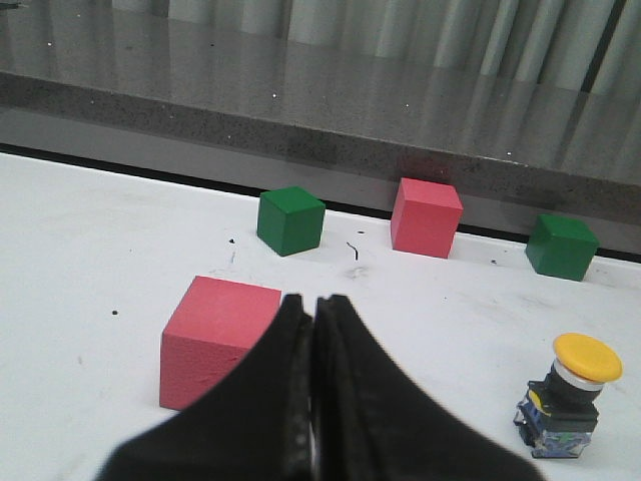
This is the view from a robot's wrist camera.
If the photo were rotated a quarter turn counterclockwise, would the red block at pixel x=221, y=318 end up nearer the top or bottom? bottom
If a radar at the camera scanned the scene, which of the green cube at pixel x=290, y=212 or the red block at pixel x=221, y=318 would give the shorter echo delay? the red block
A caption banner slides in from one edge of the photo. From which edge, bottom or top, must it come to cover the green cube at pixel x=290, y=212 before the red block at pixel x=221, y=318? top
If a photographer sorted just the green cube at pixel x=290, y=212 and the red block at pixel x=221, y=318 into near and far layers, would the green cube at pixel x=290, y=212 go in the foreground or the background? the background
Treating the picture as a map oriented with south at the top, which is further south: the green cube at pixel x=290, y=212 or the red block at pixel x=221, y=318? the green cube
